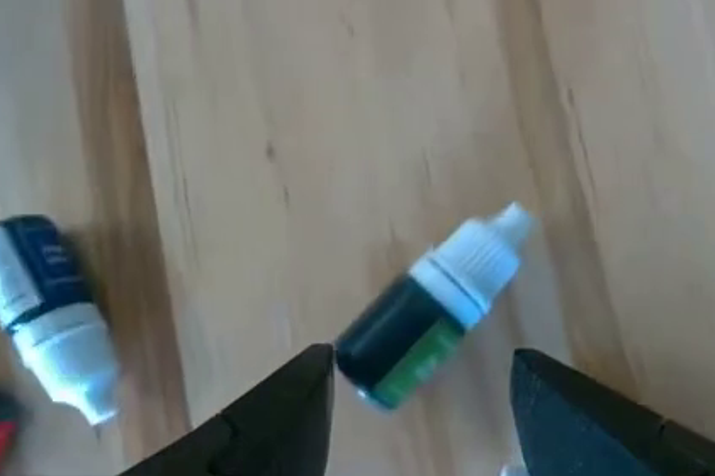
Input: How far into the scene is the green-labelled dropper bottle at (433, 315), counting from the camera?
Output: The camera is 4.2 inches from the green-labelled dropper bottle at (433, 315).
